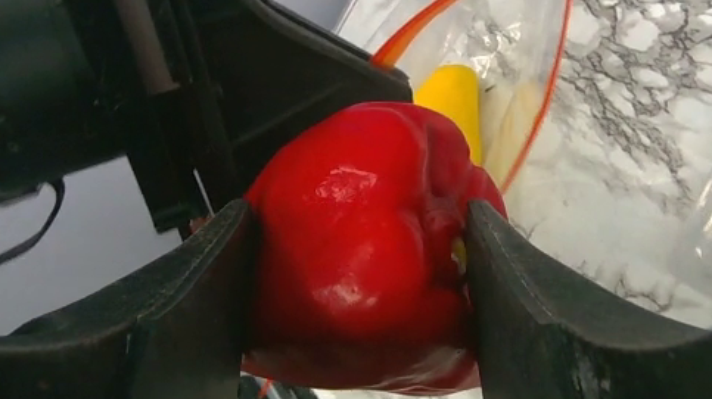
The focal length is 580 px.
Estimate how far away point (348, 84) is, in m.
0.203
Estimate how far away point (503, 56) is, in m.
0.439
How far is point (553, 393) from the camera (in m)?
0.072
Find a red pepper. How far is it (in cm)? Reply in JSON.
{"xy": [356, 253], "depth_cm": 11.7}
